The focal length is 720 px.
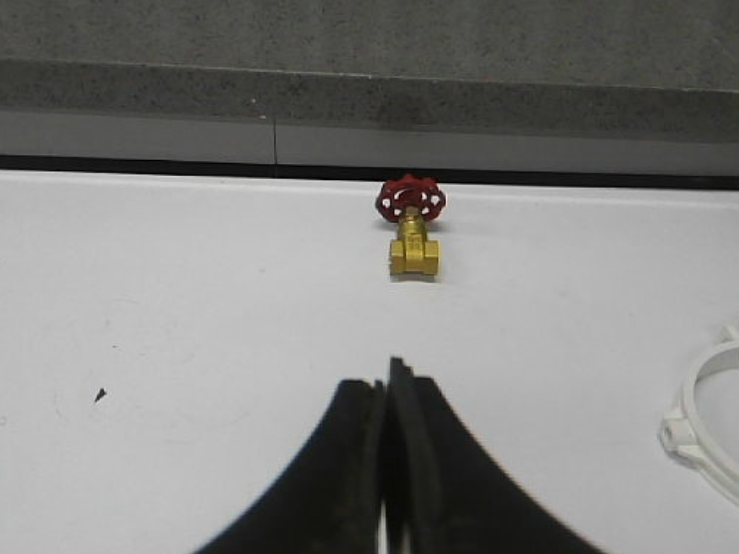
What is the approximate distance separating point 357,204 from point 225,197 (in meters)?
0.105

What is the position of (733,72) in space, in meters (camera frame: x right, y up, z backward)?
(0.282, 0.159, -0.553)

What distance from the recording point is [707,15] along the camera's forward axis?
0.644 metres

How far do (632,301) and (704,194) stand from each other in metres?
0.164

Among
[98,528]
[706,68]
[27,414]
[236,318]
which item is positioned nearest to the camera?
[98,528]

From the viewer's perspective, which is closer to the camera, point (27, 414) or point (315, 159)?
point (27, 414)

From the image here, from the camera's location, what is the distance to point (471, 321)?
0.478 meters

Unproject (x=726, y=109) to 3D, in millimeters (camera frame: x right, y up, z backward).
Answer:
(271, 128, -542)

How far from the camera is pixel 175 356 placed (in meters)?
0.445

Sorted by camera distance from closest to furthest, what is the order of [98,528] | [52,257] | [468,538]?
[468,538] < [98,528] < [52,257]

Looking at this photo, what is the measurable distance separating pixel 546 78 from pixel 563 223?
4.41 inches

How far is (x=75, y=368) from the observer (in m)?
0.436

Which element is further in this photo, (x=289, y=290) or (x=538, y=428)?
(x=289, y=290)

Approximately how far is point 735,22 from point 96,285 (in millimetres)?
576

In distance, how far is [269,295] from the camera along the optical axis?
491 mm

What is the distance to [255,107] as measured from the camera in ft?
1.800

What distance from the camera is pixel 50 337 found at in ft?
1.487

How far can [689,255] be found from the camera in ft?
1.754

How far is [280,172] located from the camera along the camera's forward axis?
1.957 ft

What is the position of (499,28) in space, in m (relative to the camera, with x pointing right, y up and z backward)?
(0.110, 0.211, -0.605)

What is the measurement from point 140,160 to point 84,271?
12.9cm

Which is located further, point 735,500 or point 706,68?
point 706,68

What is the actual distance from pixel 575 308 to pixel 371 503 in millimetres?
431
